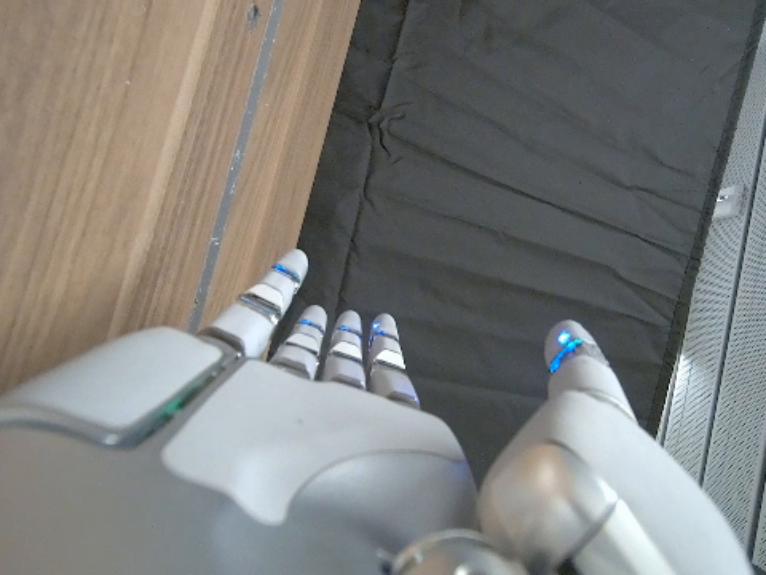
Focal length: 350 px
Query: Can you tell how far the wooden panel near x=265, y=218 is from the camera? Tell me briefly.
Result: The distance from the camera to the wooden panel near x=265, y=218 is 359 millimetres.
